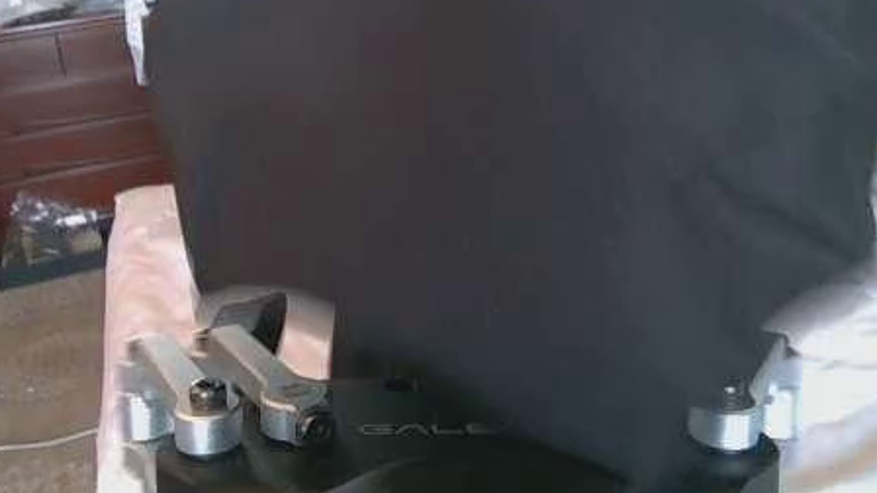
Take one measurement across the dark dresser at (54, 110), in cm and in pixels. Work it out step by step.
Physical size ≈ 71.7 cm
Edge pixels: (32, 25), (80, 205)
Apparent size = √((80 − 32)² + (205 − 25)²) = 186 px
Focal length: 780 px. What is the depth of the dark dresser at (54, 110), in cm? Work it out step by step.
Distance from the camera = focal length × physical size / apparent size = 780 × 71.7 / 186 = 300.7 cm
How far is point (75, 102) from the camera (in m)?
2.96
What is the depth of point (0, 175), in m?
2.94
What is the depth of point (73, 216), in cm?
301.7
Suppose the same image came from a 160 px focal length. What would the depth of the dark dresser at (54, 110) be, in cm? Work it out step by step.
Distance from the camera = focal length × physical size / apparent size = 160 × 71.7 / 186 = 61.7 cm
